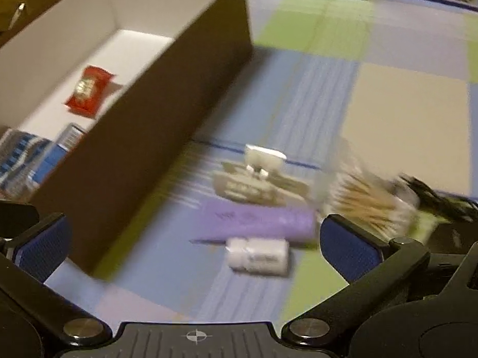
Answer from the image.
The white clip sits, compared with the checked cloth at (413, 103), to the left in the photo.
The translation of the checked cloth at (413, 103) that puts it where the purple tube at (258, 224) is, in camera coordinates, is 7.6 inches left, 4.2 inches down and 3.0 inches back.
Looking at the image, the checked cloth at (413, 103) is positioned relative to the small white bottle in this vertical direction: up.
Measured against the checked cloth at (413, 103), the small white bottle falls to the left in the image.
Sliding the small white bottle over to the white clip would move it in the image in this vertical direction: up.
